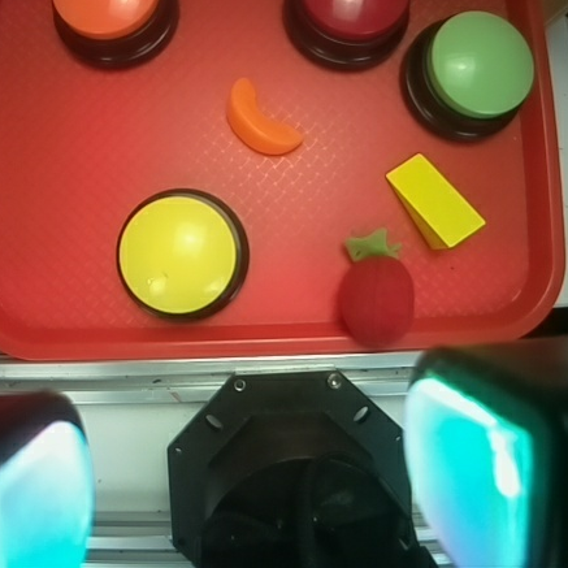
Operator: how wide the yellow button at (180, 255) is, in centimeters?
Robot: 8.0 cm.
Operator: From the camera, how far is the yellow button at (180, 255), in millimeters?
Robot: 251 mm.
